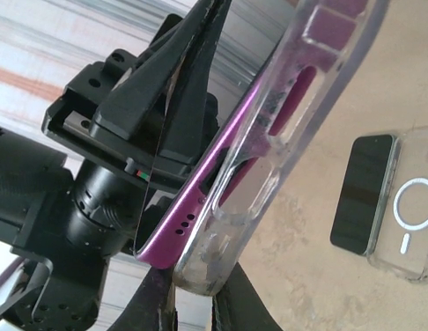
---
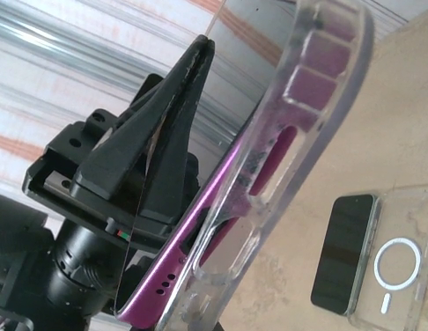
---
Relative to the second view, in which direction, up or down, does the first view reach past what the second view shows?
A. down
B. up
A.
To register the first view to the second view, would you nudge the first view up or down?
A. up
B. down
B.
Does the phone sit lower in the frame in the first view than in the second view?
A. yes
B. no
B.
